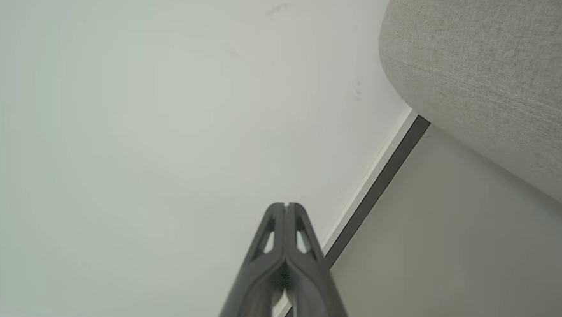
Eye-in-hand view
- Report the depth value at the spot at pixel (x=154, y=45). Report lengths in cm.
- 60 centimeters
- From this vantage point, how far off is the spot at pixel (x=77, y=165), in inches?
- 27 inches
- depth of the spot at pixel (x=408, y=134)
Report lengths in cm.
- 73 centimeters
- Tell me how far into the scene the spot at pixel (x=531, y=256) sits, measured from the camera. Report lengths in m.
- 0.43 meters
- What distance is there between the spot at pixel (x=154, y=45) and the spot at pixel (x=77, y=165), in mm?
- 310 millimeters
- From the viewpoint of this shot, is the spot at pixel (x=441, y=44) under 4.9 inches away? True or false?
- false
